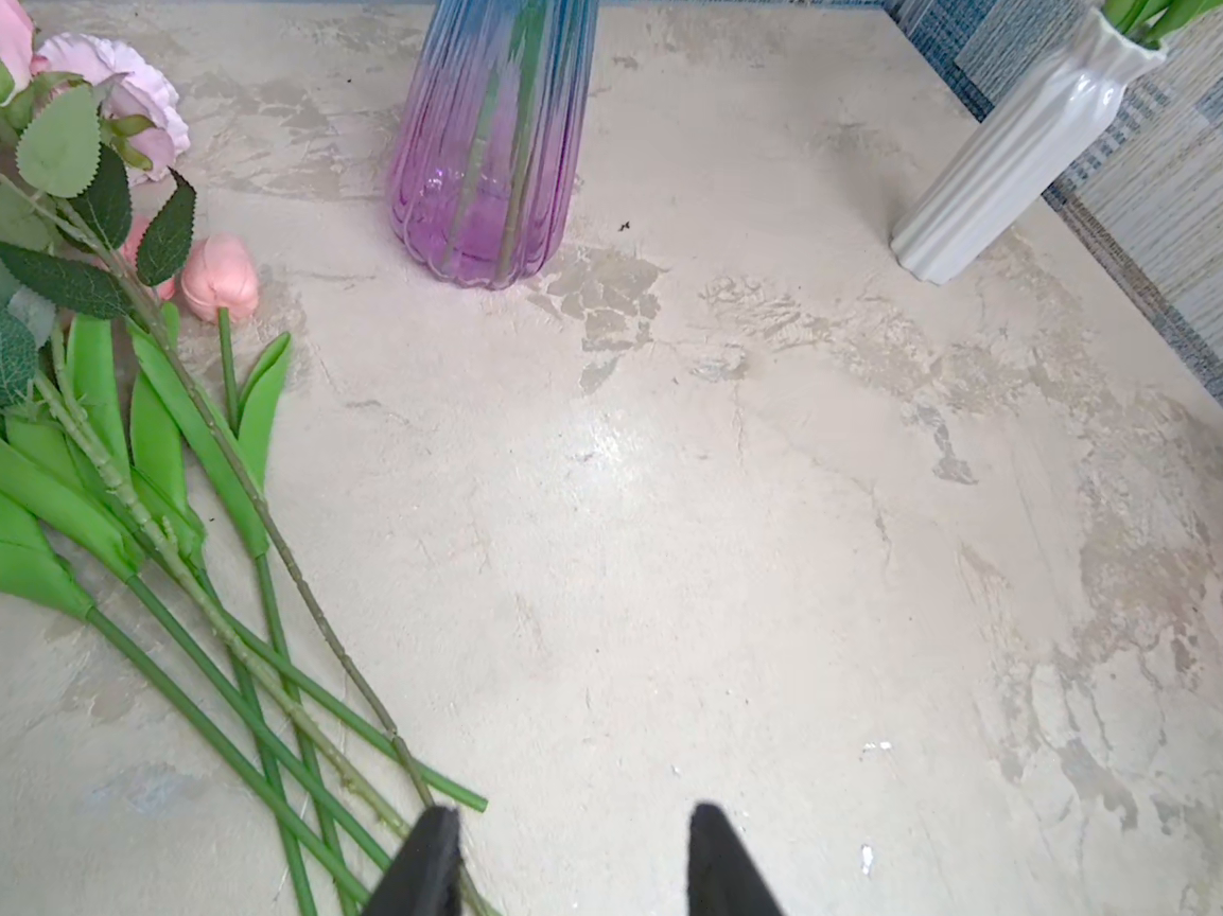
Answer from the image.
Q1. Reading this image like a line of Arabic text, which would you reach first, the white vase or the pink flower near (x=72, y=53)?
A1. the white vase

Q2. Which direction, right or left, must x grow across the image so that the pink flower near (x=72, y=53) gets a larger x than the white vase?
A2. left

